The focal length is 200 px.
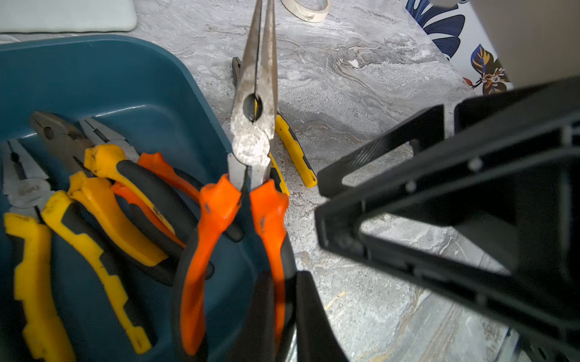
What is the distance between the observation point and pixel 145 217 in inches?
6.03

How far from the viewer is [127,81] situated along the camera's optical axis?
0.181 m

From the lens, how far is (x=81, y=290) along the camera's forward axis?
0.140 meters

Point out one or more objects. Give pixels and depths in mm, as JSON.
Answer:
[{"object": "tape roll", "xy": [309, 16], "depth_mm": 342}]

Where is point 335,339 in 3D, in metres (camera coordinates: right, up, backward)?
(0.013, -0.041, -0.052)

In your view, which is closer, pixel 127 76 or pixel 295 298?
pixel 295 298

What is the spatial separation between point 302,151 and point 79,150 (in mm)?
187

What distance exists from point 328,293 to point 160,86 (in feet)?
0.793

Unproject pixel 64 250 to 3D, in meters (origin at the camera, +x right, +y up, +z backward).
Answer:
(-0.159, -0.053, -0.145)

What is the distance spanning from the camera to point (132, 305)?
134 mm

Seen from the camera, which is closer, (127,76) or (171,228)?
(171,228)

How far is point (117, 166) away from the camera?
0.143m

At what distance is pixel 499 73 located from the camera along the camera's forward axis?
453mm

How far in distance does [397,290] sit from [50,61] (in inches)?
13.97

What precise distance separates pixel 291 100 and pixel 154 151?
0.168 metres

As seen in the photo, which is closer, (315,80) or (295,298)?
(295,298)

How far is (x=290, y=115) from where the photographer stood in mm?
259

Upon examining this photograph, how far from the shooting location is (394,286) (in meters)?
0.217
